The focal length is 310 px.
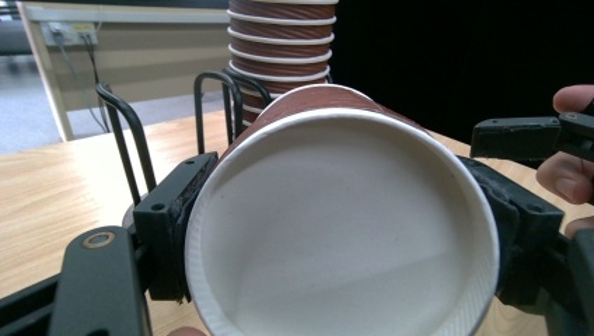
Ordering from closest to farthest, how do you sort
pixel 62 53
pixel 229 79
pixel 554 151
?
pixel 554 151 → pixel 229 79 → pixel 62 53

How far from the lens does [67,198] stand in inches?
11.70

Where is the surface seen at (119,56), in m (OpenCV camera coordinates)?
(-0.769, -0.484, 1.309)

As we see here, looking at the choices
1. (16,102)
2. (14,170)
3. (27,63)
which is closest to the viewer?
(14,170)

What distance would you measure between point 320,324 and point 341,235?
2.4 cm

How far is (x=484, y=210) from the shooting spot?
6.6 centimetres

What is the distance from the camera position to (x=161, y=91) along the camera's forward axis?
1.492m

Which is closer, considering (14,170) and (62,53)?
(14,170)

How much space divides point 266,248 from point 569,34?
1.003m

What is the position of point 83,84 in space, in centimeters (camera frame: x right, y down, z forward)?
(-89.2, -34.9, 125.7)

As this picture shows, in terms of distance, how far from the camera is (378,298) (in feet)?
0.241

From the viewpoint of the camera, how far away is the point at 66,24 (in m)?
1.142

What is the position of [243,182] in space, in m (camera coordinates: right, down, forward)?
(-0.012, 0.003, 0.070)

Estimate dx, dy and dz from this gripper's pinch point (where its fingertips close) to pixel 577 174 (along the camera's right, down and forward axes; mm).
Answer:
(147, 1, 58)

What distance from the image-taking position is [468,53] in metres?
0.935

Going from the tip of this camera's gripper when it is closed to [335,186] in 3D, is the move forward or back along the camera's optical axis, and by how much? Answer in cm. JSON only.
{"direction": "back", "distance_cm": 4.2}

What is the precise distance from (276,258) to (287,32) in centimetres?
19.0

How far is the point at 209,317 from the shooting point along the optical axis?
0.073 metres

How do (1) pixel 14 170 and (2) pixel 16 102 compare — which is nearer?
(1) pixel 14 170

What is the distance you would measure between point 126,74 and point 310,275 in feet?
5.120

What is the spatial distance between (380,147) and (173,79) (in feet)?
5.356

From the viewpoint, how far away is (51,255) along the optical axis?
237 mm

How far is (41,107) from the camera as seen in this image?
2066 millimetres

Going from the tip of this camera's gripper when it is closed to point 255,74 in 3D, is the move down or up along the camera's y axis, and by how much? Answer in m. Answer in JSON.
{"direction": "up", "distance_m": 0.075}

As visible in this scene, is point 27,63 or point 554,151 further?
point 27,63

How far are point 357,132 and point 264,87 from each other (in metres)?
0.181

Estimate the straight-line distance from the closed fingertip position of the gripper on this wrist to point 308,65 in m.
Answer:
0.153
